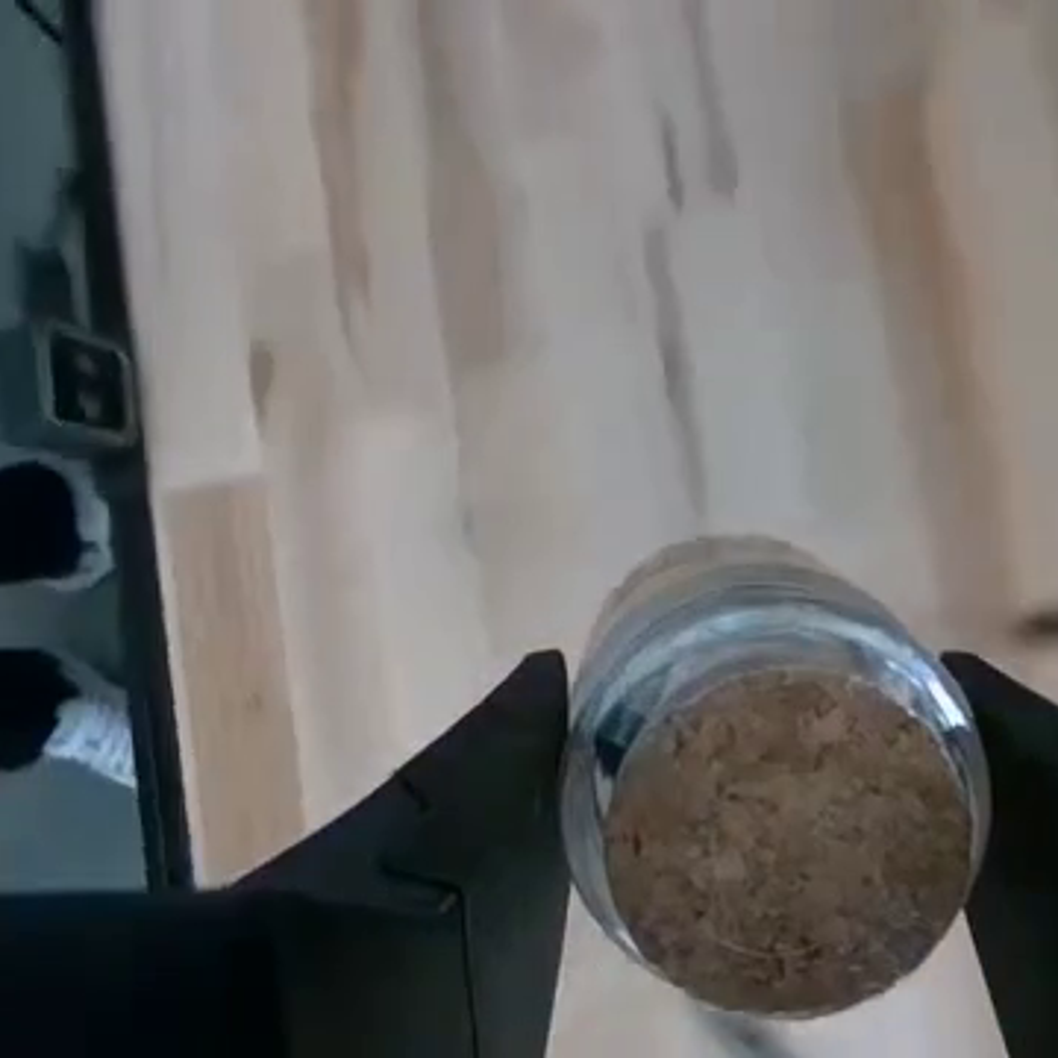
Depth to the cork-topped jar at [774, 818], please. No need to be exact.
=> 3 inches.
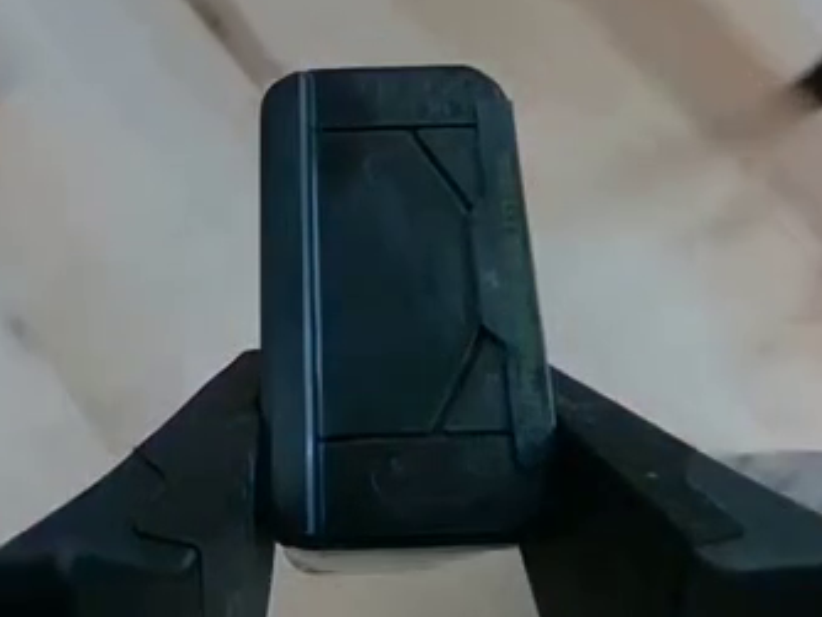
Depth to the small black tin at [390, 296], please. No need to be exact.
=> 3 inches.
